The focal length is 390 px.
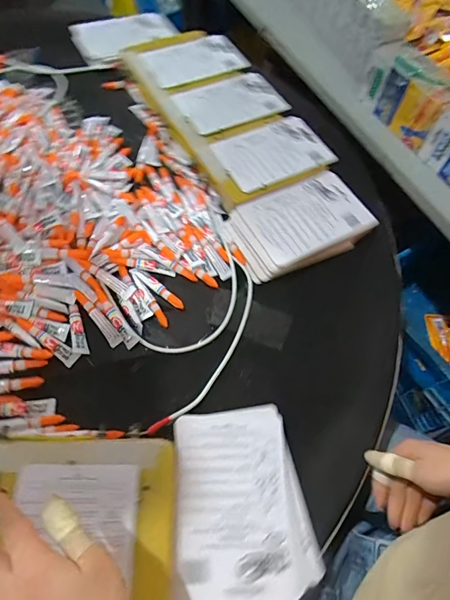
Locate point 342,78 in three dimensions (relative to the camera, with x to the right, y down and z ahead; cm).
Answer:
(22.9, -43.1, 75.3)

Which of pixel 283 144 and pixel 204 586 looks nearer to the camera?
pixel 204 586

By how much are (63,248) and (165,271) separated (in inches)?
5.40

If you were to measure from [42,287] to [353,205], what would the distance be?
0.449 m

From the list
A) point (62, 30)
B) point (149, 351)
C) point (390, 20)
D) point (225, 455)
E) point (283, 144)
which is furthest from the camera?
point (62, 30)

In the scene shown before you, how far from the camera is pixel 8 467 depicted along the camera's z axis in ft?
1.195

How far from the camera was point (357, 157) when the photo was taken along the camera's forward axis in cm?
73.8

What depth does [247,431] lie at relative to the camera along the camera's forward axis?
0.412 metres

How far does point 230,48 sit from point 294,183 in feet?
1.190

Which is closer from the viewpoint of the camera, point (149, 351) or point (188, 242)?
point (149, 351)

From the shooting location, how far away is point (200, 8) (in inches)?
52.11

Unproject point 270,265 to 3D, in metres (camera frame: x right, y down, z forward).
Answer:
(0.062, -0.047, 0.524)

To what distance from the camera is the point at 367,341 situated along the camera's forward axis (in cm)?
50.2

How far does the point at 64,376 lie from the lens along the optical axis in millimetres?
448

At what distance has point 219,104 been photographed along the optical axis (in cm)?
65.3

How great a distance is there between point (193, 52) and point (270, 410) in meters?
0.666

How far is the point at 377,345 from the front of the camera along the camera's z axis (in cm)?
50.1

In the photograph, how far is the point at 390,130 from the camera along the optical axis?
0.696 meters

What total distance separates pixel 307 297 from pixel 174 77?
463 millimetres

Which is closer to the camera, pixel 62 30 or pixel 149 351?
pixel 149 351

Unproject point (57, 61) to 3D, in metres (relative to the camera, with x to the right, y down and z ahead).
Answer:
(-0.323, -0.459, 0.744)

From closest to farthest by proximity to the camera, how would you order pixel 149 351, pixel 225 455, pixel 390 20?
pixel 225 455, pixel 149 351, pixel 390 20

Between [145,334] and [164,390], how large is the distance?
74 millimetres
